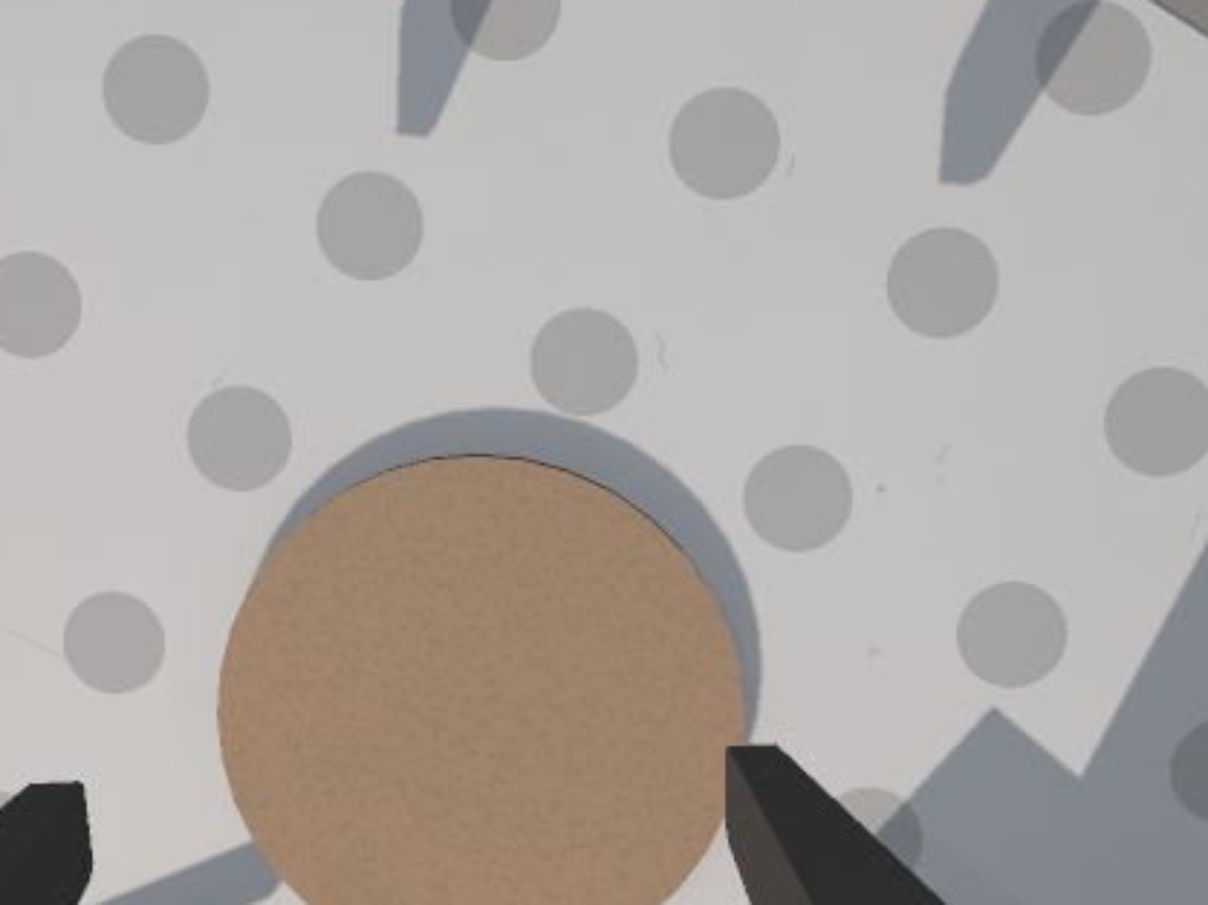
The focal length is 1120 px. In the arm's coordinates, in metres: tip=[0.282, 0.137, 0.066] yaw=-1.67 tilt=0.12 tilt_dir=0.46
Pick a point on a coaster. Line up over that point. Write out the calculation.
Coaster: at (481, 712)
Where the gripper would land: (438, 698)
Gap right in the picture ~ 0.007 m
Gap up in the picture ~ -0.003 m
Picture right, in the arm's axes = (cos(yaw), sin(yaw)) = (cos(-1.67), sin(-1.67)) = (-0.099, -0.995)
Picture up, in the arm's axes = (-sin(yaw), cos(yaw)) = (0.995, -0.099)
Move = gap right * picture right + gap up * picture up = 0.007 * (-0.099, -0.995) + (-0.003) * (0.995, -0.099) = (-0.004, -0.007) m
Goal = tip + move = (0.282, 0.137) + (-0.004, -0.007) = (0.278, 0.130) m
Length of the move = sqrt((-0.004)**2 + (-0.007)**2) = 0.008 m
Lined up before moving (within 0.02 m)? 0.008 < 0.02, so yes
